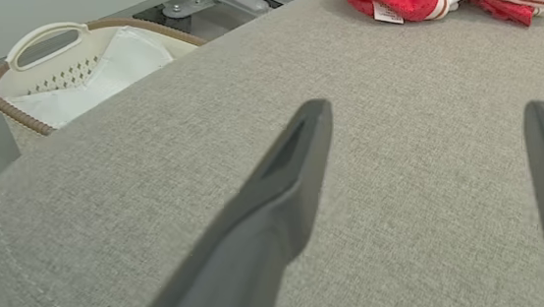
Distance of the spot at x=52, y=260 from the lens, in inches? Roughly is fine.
10 inches
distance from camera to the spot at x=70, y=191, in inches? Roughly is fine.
11 inches
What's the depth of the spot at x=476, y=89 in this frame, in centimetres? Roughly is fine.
31 centimetres
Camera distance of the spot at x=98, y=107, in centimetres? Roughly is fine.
33 centimetres
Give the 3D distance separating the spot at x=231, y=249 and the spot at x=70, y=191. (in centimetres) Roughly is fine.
22 centimetres
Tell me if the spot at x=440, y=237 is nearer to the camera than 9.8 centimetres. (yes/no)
no
